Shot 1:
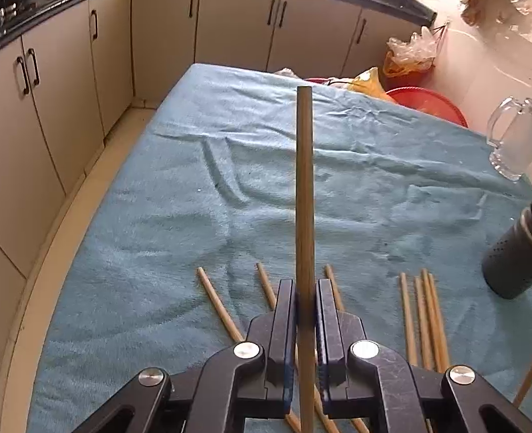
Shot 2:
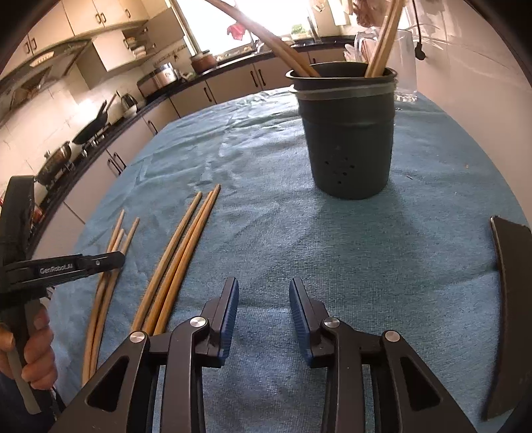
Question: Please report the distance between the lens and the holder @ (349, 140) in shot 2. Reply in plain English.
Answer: Maybe 11.5 centimetres.

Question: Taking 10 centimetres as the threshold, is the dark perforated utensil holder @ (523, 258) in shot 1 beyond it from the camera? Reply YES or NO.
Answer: YES.

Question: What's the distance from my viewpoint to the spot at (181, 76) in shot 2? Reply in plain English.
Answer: That's 141.1 centimetres.

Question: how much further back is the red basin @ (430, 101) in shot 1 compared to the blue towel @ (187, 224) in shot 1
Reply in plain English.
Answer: The red basin @ (430, 101) in shot 1 is 56.0 centimetres farther back.

